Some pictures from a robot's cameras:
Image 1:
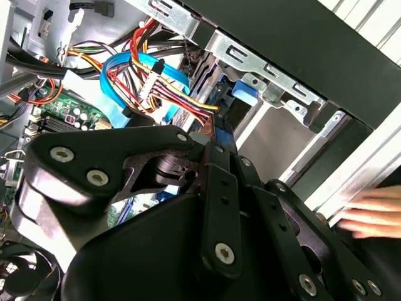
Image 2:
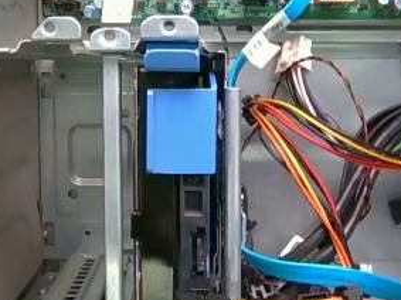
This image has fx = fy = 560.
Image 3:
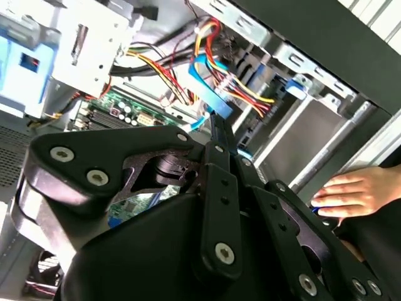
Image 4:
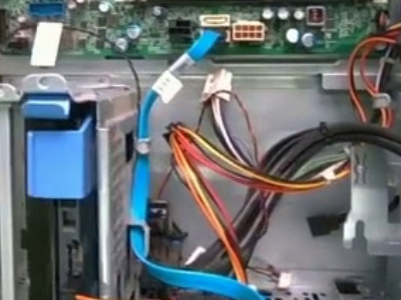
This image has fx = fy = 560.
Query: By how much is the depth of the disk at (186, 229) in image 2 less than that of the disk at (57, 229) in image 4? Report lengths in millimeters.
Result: 44 millimetres
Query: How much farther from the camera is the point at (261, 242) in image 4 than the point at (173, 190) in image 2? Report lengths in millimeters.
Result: 198 millimetres
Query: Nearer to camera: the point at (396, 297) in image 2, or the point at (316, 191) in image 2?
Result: the point at (396, 297) in image 2
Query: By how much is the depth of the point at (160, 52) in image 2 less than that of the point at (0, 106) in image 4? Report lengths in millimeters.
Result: 53 millimetres
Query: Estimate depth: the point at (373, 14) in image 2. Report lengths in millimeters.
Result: 304 millimetres
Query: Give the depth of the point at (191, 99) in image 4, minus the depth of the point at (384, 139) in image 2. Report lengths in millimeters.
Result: 82 millimetres
